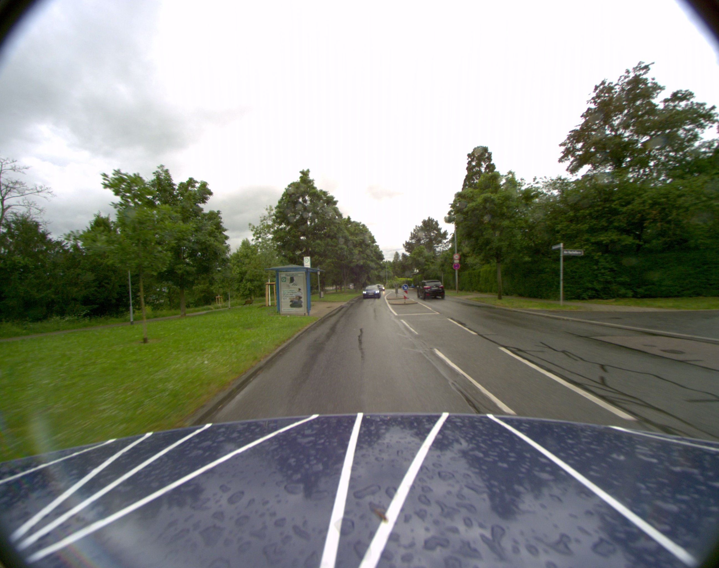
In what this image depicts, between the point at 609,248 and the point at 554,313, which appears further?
the point at 609,248

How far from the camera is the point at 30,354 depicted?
732 cm

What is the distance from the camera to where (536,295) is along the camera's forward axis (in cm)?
1614

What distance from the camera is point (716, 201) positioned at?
1084cm

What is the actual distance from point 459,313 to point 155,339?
1238 cm

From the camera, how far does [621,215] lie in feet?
41.2

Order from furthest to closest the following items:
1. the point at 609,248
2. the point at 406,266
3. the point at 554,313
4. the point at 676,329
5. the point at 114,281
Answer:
the point at 406,266 → the point at 114,281 → the point at 609,248 → the point at 554,313 → the point at 676,329

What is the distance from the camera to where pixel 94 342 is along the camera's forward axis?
9.27 m

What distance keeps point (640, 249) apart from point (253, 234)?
3534 cm

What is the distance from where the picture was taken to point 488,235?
14.3 m

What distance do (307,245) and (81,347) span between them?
52.4ft

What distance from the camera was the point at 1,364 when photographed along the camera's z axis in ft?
21.5

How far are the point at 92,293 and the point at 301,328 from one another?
20.9 m

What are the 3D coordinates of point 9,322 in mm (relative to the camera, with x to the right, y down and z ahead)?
(-23991, 2416, 17241)

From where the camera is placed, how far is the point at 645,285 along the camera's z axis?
12.2m

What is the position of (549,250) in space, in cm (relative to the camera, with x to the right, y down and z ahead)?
(1304, -251, 1747)

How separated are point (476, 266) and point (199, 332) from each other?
2750 centimetres

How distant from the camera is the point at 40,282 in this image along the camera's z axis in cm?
1638

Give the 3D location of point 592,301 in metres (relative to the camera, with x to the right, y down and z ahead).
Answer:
(12.13, 0.76, 13.24)

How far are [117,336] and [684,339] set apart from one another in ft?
60.2

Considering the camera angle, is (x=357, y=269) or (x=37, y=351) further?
(x=357, y=269)

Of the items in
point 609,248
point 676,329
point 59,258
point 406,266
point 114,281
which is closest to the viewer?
point 676,329

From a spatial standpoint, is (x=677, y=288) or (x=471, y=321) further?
(x=677, y=288)
